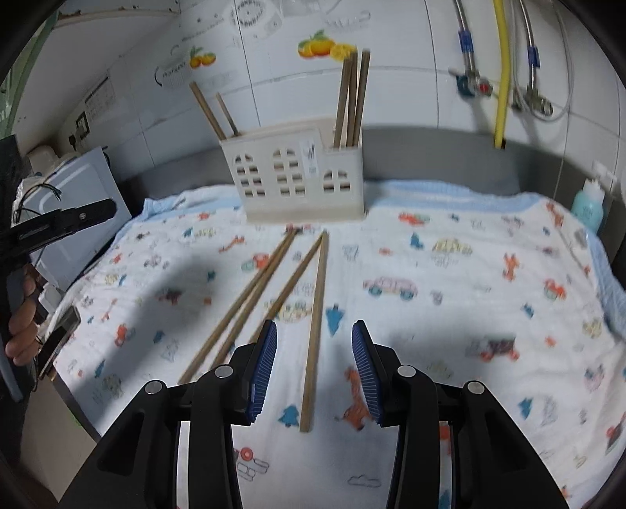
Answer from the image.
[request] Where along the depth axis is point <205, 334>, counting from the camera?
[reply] Roughly 22.9 centimeters from the viewpoint.
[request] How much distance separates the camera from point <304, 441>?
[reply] It's 14.3 centimeters away.
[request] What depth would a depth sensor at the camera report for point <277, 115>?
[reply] Point <277, 115> sits about 38.4 centimeters away.
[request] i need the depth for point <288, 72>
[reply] 32.1 centimeters from the camera.
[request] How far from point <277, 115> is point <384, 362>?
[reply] Around 44.6 centimeters, point to point.
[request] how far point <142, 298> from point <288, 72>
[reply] It comes to 44.1 centimeters.
